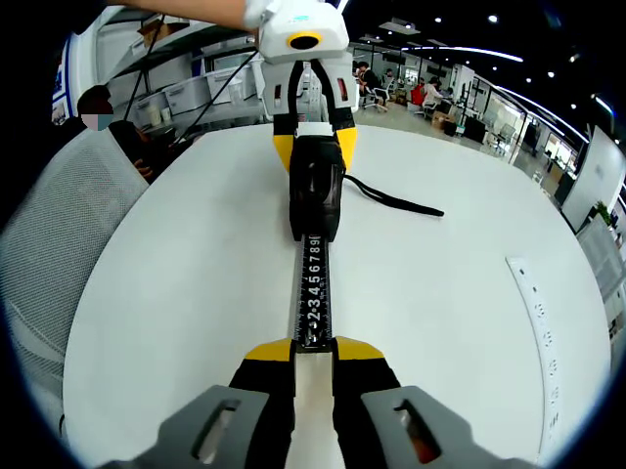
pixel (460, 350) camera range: 12.4 centimeters
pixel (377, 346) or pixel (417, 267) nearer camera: pixel (377, 346)
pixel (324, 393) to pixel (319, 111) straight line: 103.7 centimeters
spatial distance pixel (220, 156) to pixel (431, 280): 39.2 centimeters
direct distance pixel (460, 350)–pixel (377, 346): 7.8 centimeters
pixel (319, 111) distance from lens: 85.4 centimeters
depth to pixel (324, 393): 11.1 centimeters
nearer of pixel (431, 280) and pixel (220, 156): pixel (431, 280)
